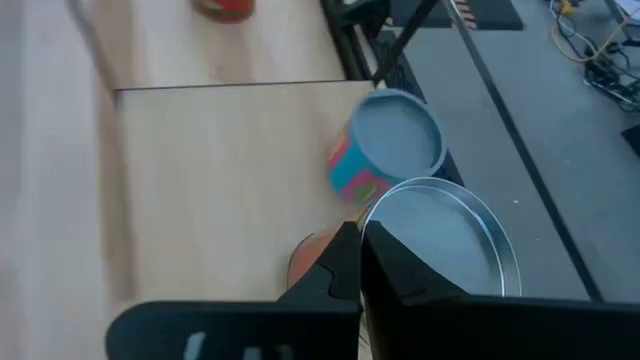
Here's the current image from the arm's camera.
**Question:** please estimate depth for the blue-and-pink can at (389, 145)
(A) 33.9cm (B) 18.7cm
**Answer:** B

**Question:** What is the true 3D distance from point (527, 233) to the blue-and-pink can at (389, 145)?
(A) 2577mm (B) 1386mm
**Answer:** B

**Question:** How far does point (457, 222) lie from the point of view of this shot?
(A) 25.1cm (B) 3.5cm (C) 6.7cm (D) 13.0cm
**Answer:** D

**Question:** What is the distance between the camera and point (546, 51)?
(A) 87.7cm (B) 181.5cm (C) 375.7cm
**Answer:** B

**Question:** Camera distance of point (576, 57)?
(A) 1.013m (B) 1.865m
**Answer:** B

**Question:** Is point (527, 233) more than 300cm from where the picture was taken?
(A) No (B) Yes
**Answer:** A

